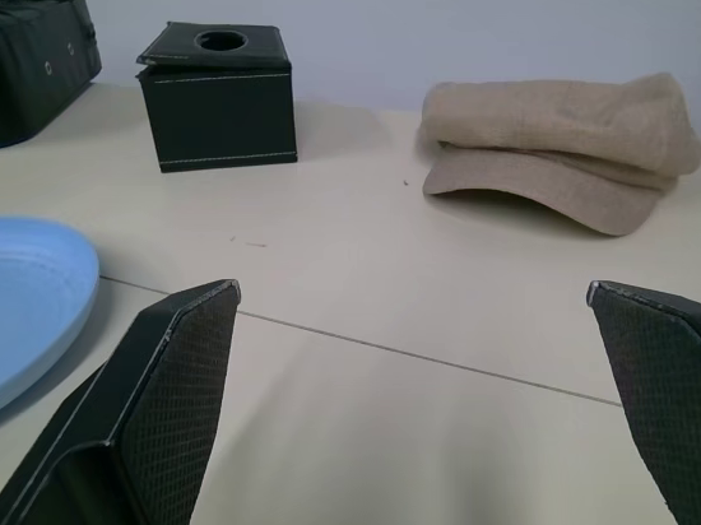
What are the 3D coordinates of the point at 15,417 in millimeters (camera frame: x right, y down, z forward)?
(-136, 63, 198)

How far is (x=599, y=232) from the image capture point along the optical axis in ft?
1.105

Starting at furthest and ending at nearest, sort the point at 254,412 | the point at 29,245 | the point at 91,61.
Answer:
the point at 91,61 → the point at 29,245 → the point at 254,412

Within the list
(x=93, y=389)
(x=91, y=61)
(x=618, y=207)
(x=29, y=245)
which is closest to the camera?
(x=93, y=389)

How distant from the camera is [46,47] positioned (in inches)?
20.15

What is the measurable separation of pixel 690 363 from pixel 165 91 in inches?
16.06

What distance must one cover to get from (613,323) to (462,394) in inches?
5.14

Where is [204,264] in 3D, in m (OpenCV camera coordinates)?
(-0.088, 0.001, 0.303)

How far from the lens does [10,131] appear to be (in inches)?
18.58

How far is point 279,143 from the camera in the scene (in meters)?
0.440

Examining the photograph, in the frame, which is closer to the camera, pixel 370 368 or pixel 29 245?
pixel 370 368

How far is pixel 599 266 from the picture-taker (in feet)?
0.990

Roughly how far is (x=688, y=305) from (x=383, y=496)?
130 mm

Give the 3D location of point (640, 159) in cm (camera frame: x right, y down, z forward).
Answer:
(20.5, -7.2, 35.9)

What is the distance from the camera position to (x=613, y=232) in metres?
0.332

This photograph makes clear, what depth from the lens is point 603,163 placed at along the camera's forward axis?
0.374 m

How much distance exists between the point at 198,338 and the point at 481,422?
156 mm

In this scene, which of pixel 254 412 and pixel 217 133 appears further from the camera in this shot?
pixel 217 133

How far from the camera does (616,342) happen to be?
9.4cm

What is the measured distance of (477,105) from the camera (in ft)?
1.217

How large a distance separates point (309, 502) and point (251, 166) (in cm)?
32.4

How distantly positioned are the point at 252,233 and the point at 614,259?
229 mm
